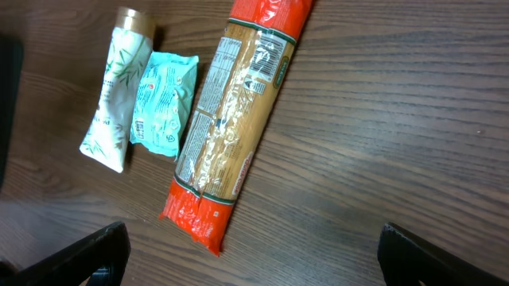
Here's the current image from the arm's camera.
Q1. Relative to the green packet, is the gripper positioned on the left or the right in this image? Answer in JSON.
A1. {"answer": "right"}

Q2. As seen in the picture, which way should the gripper move horizontally to make room between itself and the white tube? Answer in JSON.
A2. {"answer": "right"}

Q3. If the gripper moves 300 millimeters straight forward, do its fingertips undershoot the position level with the green packet? Answer in JSON.
A3. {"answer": false}

Q4. For moving the white tube to the green packet, state the direction in the image: up or down. Answer in JSON.
A4. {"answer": "up"}

Q5. Assess: does a 100 millimeters forward motion of the gripper leave the fingertips short of the white tube? Answer in JSON.
A5. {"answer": true}

